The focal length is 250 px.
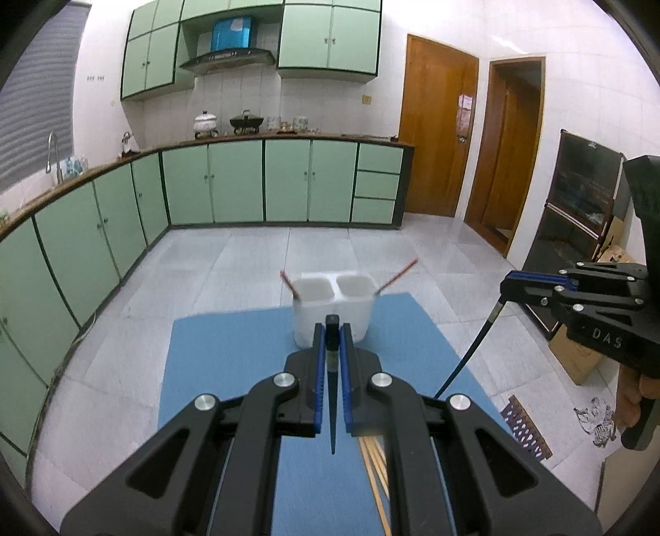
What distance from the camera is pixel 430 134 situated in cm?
225.7

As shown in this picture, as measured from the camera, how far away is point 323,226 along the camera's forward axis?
86.31 inches

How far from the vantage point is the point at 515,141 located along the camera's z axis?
2113 millimetres

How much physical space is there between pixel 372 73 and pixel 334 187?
3.406 feet

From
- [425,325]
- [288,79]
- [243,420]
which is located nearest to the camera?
[243,420]

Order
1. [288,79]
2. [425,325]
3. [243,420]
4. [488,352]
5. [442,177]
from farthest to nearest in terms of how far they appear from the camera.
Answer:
[442,177] > [288,79] > [488,352] > [425,325] > [243,420]

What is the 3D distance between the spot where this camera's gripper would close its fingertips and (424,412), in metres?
0.076

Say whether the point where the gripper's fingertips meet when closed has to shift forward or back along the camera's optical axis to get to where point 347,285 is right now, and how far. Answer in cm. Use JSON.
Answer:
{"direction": "forward", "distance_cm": 33.6}

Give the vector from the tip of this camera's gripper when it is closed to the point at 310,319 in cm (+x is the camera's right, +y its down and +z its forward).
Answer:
(-3.4, 4.8, 28.9)

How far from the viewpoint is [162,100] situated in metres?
1.736

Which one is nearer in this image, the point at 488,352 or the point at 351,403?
the point at 351,403

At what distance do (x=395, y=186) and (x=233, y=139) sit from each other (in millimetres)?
1381

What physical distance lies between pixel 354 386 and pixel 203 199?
2.250m

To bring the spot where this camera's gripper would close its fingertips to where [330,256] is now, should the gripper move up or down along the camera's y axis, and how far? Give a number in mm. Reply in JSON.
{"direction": "up", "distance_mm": 130}

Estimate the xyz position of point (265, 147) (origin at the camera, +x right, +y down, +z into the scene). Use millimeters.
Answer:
(-515, -949, 1757)

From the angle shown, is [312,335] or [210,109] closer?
[312,335]

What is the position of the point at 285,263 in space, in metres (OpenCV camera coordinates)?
(-0.303, -0.046, 1.664)

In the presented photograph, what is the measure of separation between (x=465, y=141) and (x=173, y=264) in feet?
10.089

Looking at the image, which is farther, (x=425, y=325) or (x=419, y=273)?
(x=419, y=273)

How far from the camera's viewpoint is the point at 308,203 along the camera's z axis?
6.738 feet

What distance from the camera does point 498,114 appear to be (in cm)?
196.0

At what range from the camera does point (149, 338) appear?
99.2 cm

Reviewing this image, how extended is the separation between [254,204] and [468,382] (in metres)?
1.997

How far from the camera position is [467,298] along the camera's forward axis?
1461mm

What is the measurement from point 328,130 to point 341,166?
60.9 cm

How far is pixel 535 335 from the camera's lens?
3.820 ft

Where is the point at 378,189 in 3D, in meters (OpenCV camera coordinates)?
(0.393, -0.673, 2.028)
